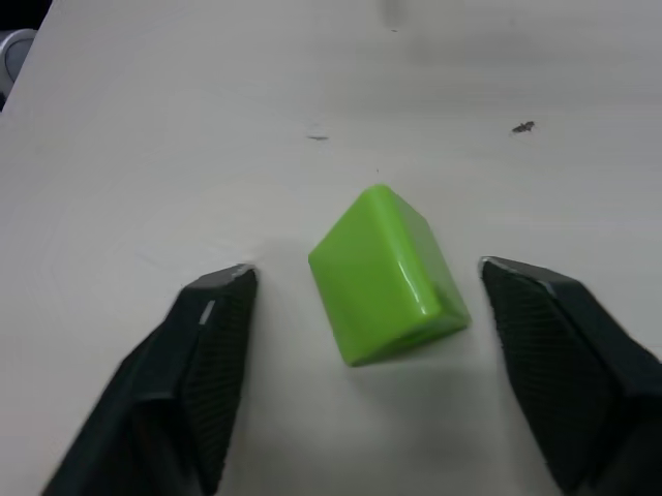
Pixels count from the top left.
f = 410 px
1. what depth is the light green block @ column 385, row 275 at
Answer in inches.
~3.1 inches
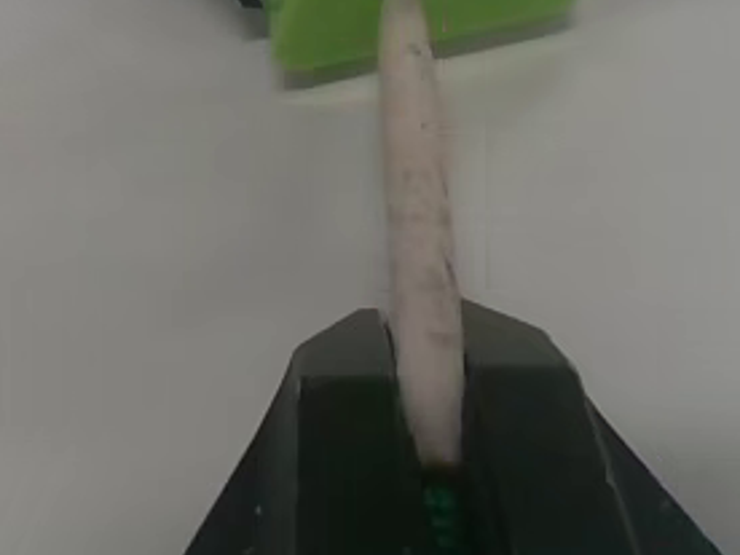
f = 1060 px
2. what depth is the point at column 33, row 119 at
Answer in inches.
~4.8 inches
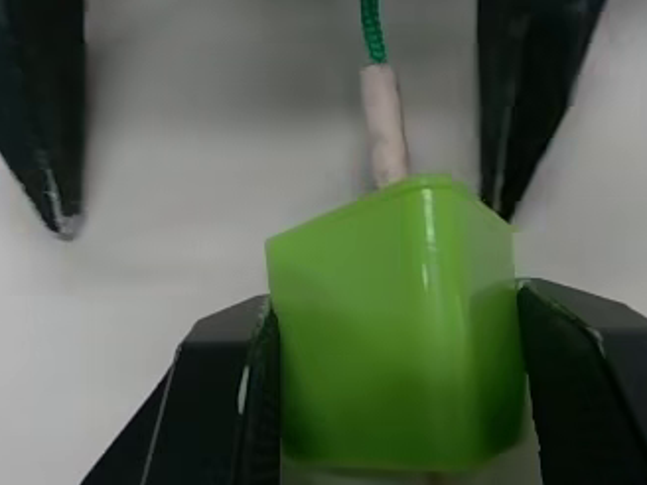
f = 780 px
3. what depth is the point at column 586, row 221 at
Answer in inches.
~4.4 inches
